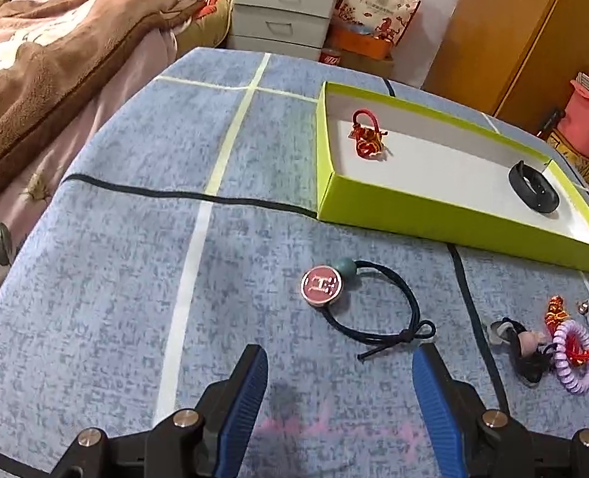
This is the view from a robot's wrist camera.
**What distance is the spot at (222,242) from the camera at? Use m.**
Approximately 0.18 m.

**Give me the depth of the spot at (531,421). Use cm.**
I'd estimate 13 cm.

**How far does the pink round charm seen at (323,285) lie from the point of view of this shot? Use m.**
That's 0.16 m.

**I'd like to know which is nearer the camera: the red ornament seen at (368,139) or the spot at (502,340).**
It's the spot at (502,340).

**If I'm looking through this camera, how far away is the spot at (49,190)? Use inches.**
The camera is 15 in from the spot at (49,190).

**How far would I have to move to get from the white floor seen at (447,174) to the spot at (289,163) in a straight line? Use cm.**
Just about 14 cm.

